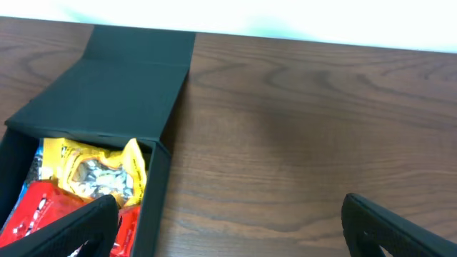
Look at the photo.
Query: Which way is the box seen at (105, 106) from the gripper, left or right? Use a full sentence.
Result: For alignment with the box, the direction of travel is left.
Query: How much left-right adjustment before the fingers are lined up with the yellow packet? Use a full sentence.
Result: The horizontal offset in the image from the tool tip to the yellow packet is 17.1 centimeters to the left.
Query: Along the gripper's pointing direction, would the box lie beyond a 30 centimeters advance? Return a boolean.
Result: false
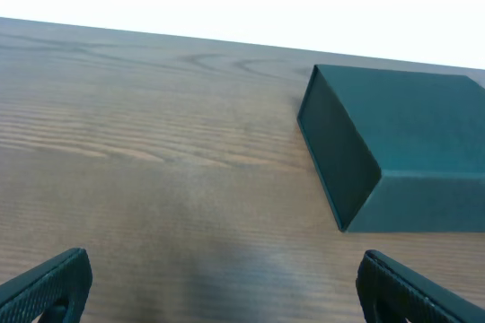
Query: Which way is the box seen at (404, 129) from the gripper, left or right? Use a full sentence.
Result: For alignment with the box, the direction of travel is right.
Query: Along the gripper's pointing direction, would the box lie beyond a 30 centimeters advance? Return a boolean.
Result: false
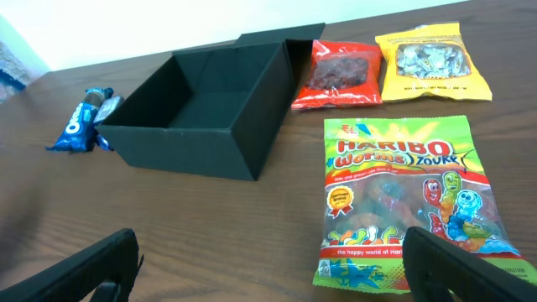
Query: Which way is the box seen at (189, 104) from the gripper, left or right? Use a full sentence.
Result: For alignment with the box seen at (189, 104), the direction of travel is left.
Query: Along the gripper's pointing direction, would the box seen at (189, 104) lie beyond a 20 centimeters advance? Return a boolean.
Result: true
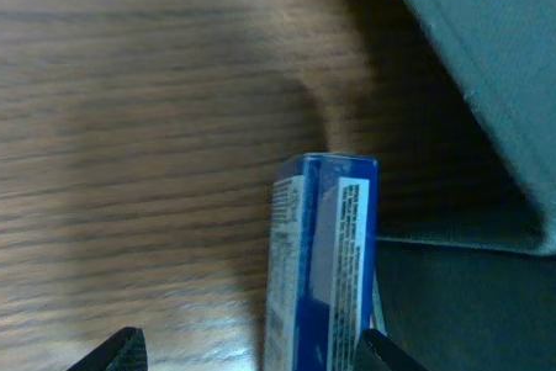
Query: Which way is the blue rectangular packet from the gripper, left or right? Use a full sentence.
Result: For alignment with the blue rectangular packet, the direction of travel is right.
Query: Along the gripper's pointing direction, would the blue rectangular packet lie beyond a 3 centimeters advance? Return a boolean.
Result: false
